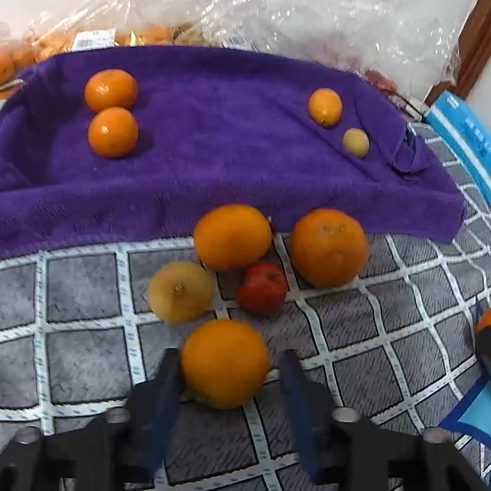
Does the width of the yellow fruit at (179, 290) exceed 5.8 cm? nope
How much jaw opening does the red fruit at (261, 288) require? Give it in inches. 0.9
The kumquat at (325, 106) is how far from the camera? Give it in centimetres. 22.7
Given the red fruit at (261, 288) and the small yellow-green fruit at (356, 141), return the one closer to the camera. red fruit
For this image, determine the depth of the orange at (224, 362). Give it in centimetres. 10.4
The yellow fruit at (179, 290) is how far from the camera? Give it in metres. 0.120
